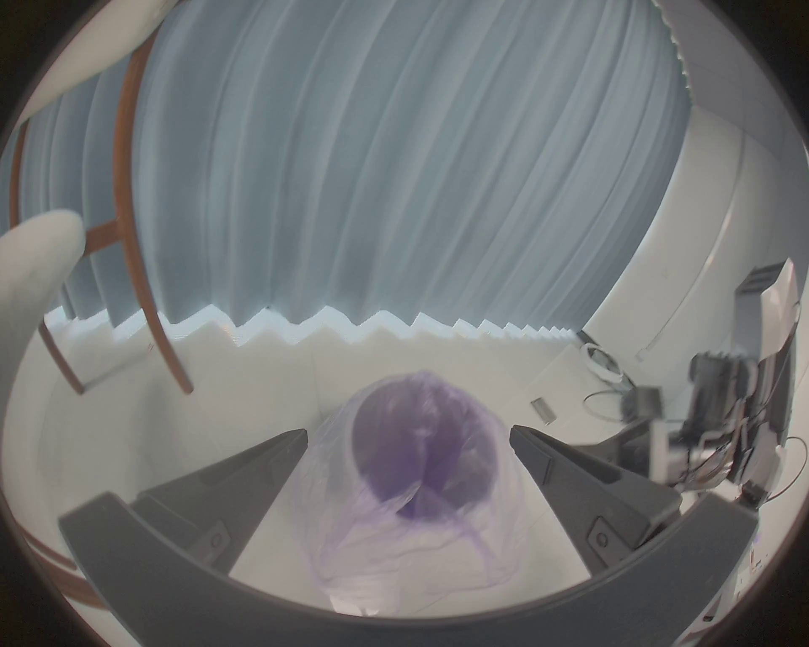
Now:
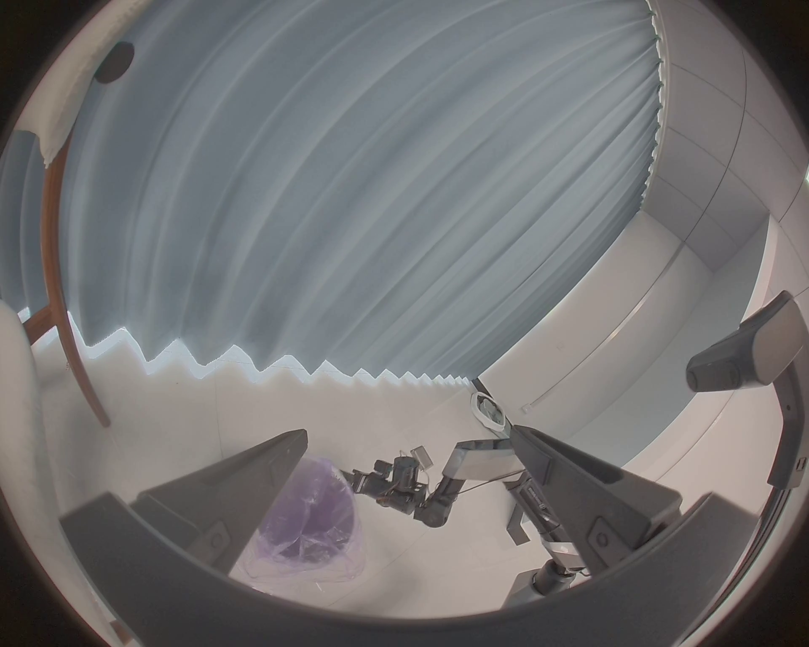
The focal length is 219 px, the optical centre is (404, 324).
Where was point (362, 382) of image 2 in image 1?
[463, 334]
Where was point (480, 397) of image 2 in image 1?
[590, 349]
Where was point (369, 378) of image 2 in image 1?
[470, 328]
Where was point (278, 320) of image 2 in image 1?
[365, 264]
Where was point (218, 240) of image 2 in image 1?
[290, 188]
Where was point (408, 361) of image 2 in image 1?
[508, 307]
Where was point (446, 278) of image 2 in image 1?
[527, 191]
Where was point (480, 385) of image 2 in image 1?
[586, 337]
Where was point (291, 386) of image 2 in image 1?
[389, 342]
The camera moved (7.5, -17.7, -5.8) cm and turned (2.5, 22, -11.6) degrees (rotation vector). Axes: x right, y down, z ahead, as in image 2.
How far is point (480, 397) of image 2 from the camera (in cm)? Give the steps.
Same point in image 1: (590, 349)
Lens distortion: too large to triangulate
Estimated depth: about 196.8 cm
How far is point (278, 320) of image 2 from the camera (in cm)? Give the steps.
Same point in image 1: (365, 264)
Lens distortion: too large to triangulate
Estimated depth: about 59.7 cm
